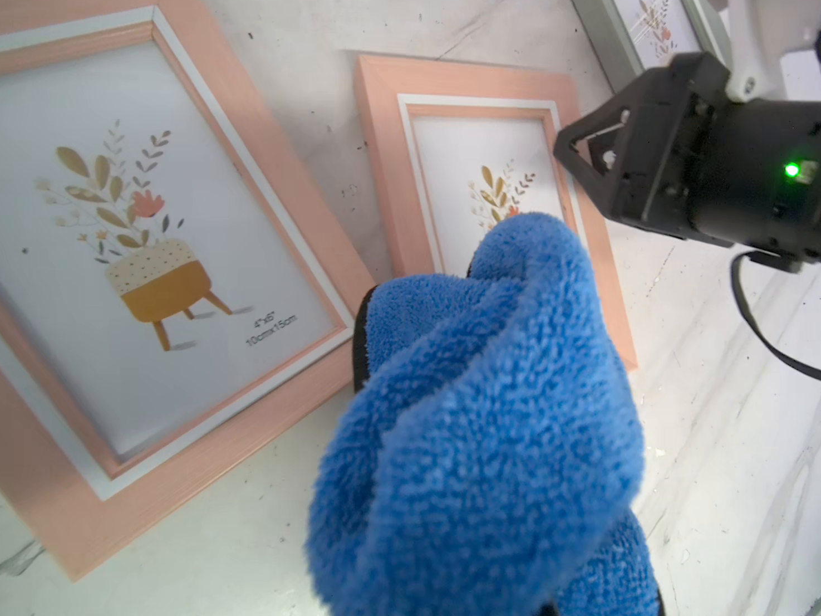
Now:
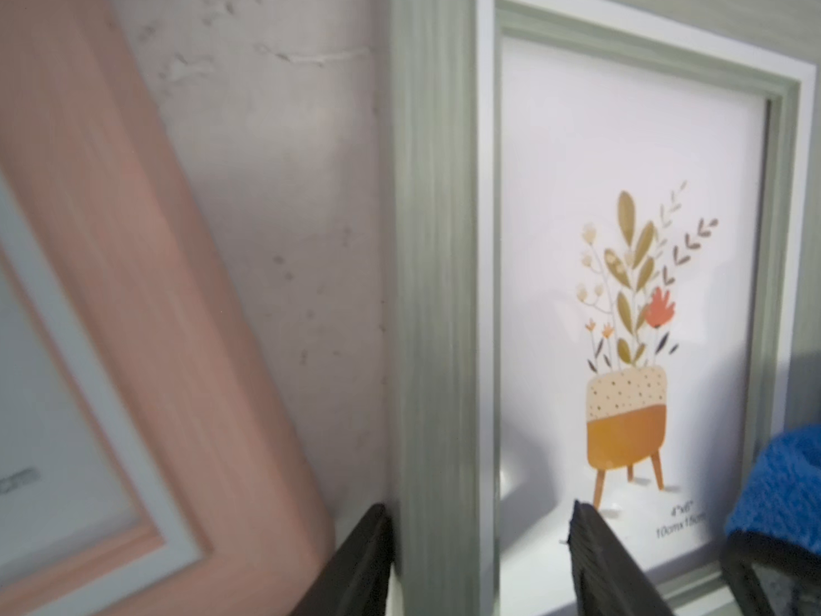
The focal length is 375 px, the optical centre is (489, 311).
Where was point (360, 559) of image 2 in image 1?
on the gripper
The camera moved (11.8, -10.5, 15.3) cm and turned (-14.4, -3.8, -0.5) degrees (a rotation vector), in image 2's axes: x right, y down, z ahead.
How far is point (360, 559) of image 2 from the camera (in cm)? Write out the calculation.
Same point in image 1: it moves with the camera, so can't triangulate
Depth by eye: about 7.4 cm
